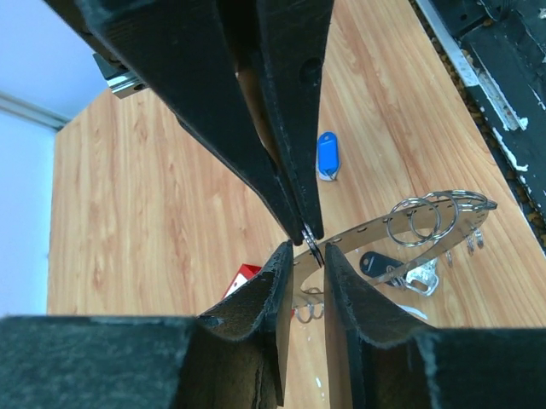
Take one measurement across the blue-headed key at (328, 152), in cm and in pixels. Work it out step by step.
Actual size ≈ 5.4 cm
Opposite edges: (328, 131), (328, 181)
Apparent size = 181 − 131 = 50 px
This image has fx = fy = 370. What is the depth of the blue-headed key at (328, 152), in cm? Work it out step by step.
Distance from the camera = focal length × actual size ÷ apparent size = 370 × 5.4 ÷ 50 = 40.0 cm
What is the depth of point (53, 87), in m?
0.74
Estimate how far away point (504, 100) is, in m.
0.30
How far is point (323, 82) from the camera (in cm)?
41.3
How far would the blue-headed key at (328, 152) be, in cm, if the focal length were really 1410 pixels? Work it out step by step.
Distance from the camera = focal length × actual size ÷ apparent size = 1410 × 5.4 ÷ 50 = 152.3 cm
